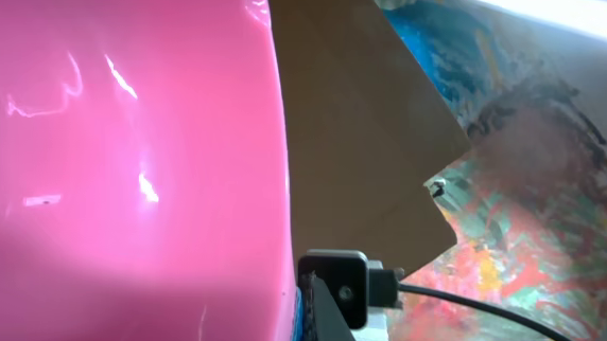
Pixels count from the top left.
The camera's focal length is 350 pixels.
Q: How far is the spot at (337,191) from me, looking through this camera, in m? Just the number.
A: 0.77
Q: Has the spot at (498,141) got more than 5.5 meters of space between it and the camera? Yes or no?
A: No.
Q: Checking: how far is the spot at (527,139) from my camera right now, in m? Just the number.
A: 2.37
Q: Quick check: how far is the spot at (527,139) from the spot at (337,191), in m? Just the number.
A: 2.18
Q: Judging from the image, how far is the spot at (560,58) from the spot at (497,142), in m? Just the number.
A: 0.69
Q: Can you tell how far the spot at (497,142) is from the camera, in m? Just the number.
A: 2.38
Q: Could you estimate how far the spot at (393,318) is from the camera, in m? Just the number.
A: 2.23
